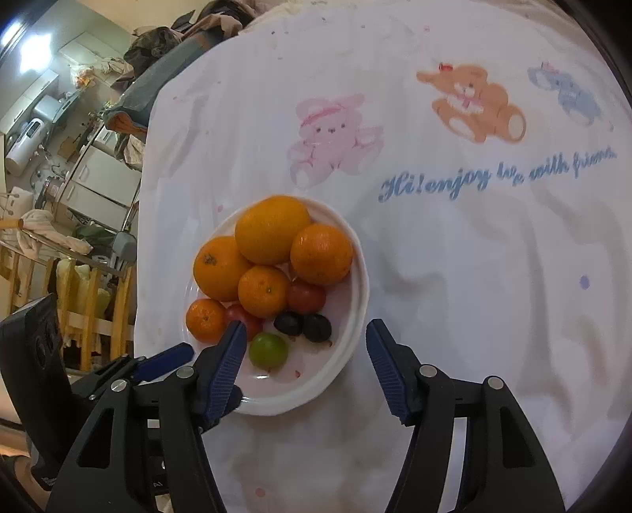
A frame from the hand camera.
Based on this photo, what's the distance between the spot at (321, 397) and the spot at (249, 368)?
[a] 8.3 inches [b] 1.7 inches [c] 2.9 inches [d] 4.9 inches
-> c
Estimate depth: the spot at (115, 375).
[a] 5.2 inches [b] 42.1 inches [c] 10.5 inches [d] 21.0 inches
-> a
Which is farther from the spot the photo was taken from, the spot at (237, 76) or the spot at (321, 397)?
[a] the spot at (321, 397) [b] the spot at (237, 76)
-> b
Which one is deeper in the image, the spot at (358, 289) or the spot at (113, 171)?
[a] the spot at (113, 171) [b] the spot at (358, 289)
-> a
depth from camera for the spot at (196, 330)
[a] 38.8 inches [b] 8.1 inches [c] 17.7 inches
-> b
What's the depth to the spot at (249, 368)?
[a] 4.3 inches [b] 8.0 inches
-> b
